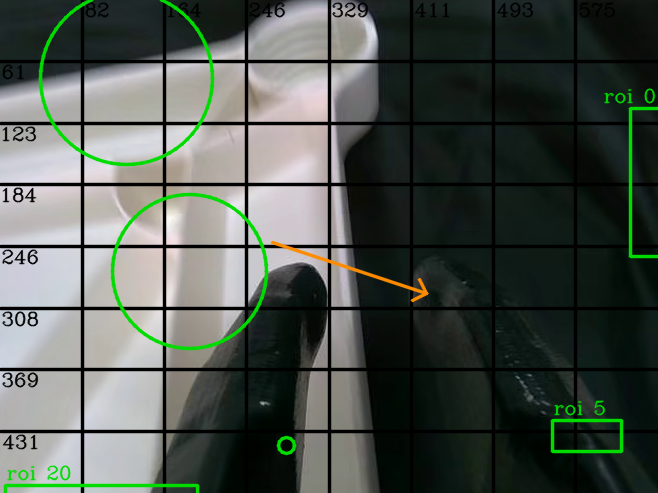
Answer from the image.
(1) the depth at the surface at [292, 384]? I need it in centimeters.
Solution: 6.2
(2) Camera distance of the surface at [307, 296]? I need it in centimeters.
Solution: 8.2
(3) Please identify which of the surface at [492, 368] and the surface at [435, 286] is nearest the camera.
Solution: surface at [492, 368]
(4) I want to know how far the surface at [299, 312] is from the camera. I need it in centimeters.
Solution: 7.6
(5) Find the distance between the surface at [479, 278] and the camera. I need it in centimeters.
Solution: 8.1
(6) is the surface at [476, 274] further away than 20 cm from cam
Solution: no
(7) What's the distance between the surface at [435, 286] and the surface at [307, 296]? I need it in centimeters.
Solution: 2.6
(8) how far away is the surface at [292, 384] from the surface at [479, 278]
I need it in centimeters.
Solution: 4.1
